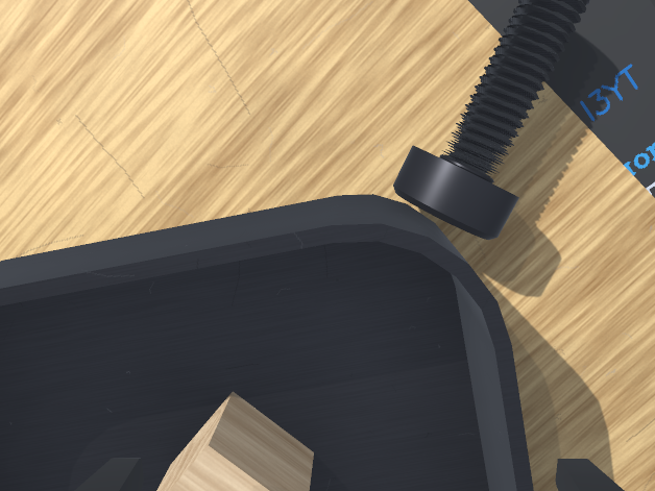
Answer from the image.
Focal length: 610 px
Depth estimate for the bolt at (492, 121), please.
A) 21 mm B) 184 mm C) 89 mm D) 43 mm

B

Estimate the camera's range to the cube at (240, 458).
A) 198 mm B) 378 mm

A

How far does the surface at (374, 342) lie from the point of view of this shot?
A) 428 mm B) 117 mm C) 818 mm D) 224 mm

D

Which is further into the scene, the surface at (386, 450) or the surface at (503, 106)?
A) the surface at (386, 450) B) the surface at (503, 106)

A

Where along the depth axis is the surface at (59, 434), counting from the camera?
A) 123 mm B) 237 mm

B

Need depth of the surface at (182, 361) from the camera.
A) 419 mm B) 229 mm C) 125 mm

B

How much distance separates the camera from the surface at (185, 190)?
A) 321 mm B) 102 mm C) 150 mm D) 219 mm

D

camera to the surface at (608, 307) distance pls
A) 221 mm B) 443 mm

A

